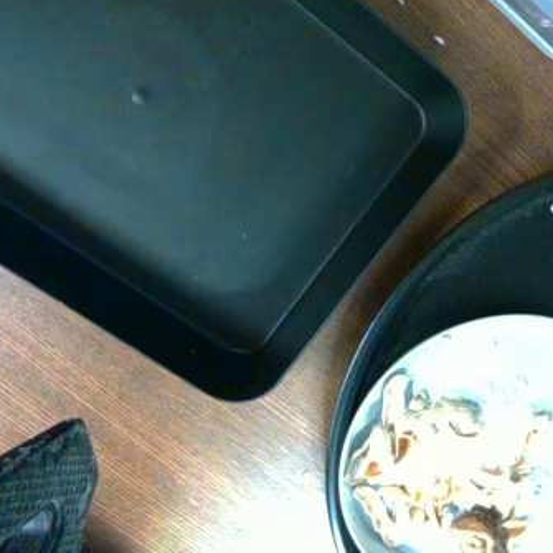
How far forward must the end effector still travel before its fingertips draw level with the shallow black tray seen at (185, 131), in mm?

200 millimetres

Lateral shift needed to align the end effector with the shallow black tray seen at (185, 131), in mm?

Left 87 millimetres

